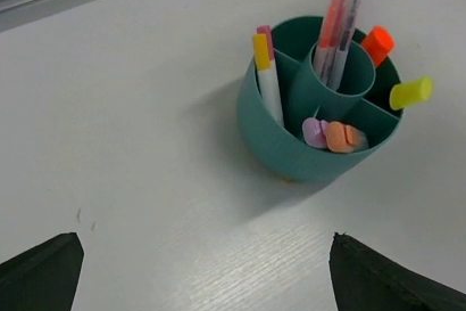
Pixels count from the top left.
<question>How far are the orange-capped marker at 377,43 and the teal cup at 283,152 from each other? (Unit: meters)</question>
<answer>~0.124 meters.</answer>
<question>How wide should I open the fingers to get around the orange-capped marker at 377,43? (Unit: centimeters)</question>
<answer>~2.5 centimeters.</answer>
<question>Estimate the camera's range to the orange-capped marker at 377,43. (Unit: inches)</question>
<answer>~15.2 inches.</answer>
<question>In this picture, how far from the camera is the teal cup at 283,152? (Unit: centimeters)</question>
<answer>~40.8 centimeters.</answer>
